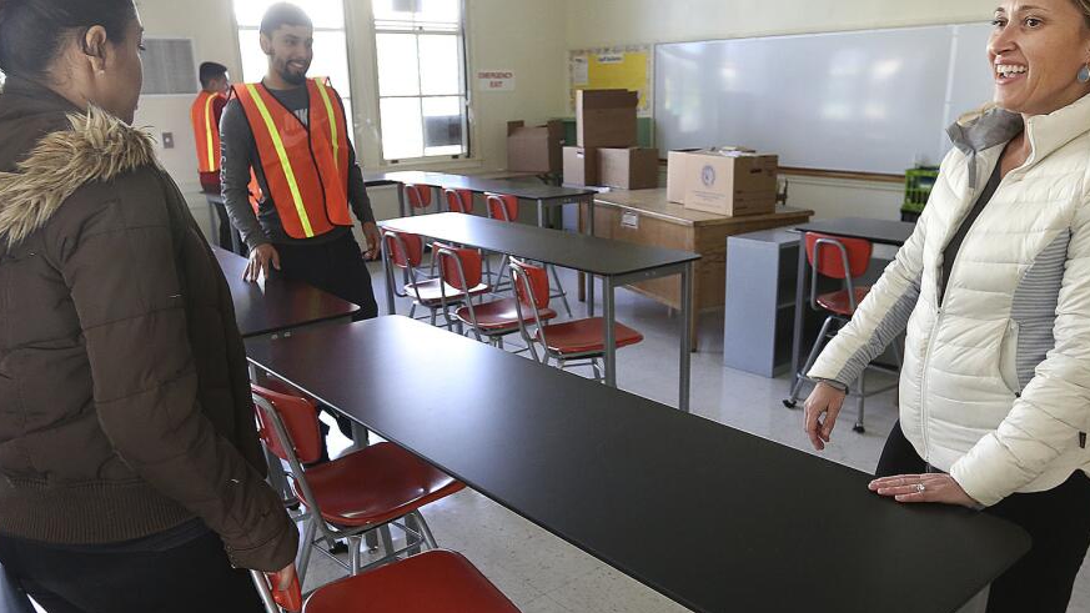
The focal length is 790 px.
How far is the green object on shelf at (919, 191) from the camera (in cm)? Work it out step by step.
Endpoints: (925, 165), (905, 213)
Actual size ≈ 34.9 cm
Size in pixels = √((925 - 905)² + (213 - 165)²) = 52 px
Distance = focal length · actual size / size in pixels = 790 · 34.9 / 52 = 530.2 cm
